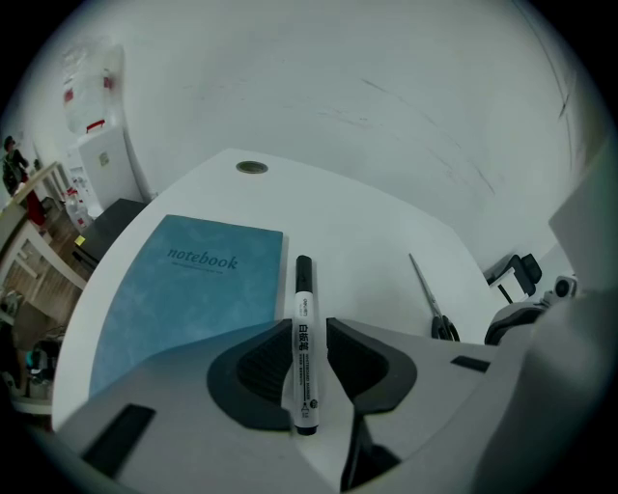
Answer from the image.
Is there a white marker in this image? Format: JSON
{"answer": true}
